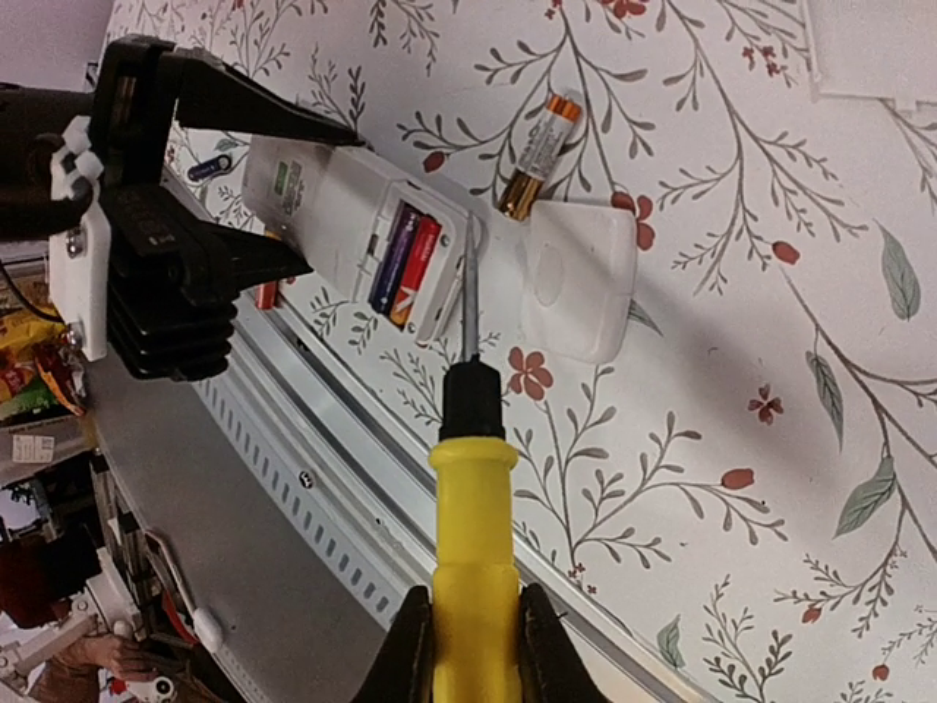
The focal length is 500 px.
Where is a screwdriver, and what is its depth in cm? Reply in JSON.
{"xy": [476, 579], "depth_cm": 8.3}
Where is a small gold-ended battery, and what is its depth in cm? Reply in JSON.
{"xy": [548, 138], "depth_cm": 14.3}
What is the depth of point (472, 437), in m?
0.098
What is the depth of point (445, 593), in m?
0.083
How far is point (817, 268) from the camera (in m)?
0.115
